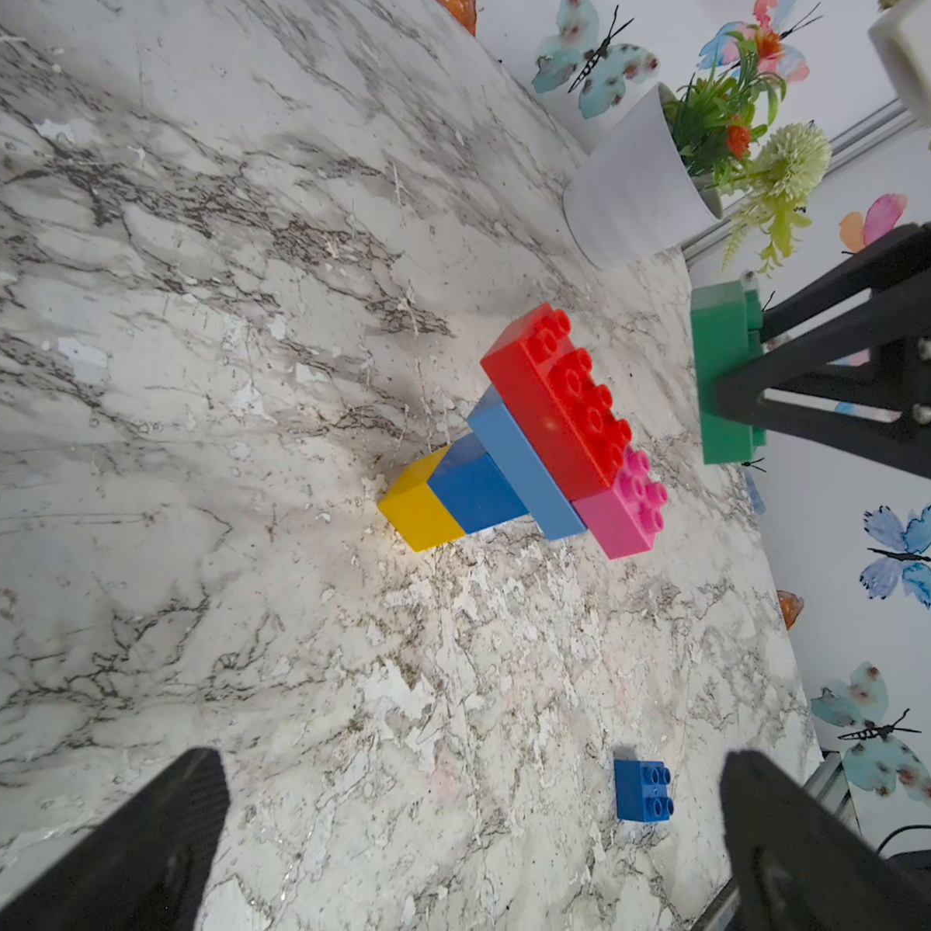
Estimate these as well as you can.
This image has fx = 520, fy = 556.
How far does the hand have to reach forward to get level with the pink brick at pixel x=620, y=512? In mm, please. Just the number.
112

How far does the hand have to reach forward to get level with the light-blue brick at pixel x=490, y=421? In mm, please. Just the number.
126

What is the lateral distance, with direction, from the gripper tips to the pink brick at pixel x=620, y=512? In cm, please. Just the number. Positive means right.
5.9

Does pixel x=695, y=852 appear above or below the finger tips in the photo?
below

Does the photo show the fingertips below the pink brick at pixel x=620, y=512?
yes

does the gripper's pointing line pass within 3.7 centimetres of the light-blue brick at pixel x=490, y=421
yes

